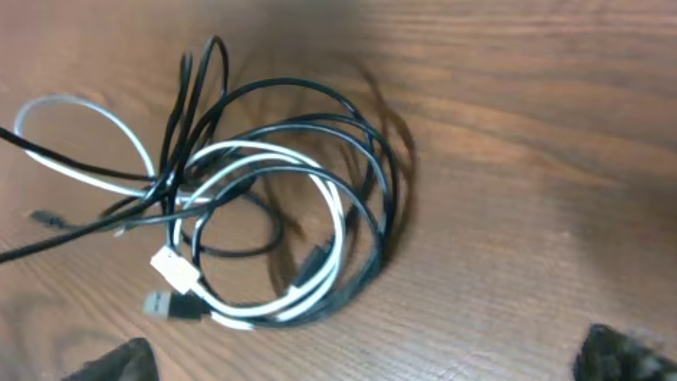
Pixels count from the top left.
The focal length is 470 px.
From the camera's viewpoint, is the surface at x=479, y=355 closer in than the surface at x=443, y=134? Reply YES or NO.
YES.
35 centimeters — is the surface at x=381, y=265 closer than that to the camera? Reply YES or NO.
YES.
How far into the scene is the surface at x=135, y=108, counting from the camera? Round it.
44 centimeters.
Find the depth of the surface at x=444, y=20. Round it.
29 centimeters.
